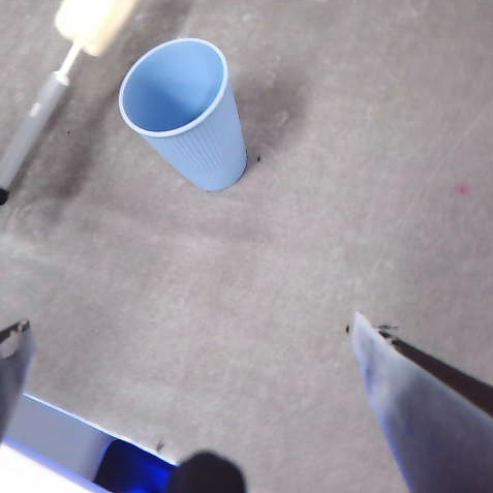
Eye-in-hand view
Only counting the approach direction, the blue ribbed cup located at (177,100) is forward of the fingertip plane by 29.0cm.
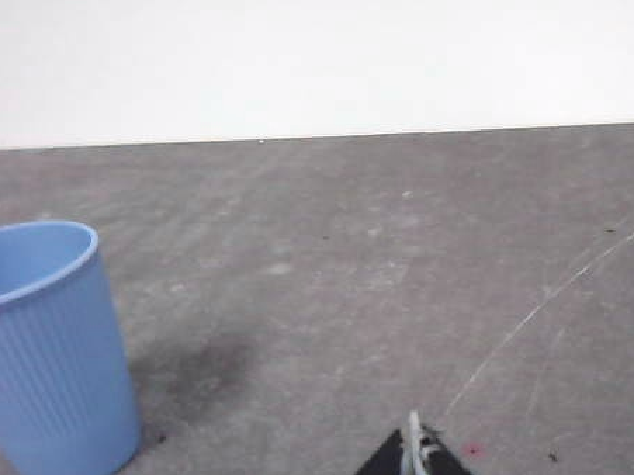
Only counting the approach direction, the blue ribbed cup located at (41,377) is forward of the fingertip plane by 11.6cm.
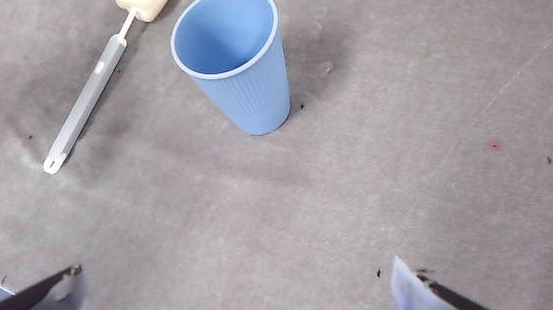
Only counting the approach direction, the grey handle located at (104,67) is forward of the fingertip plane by 38.6cm.
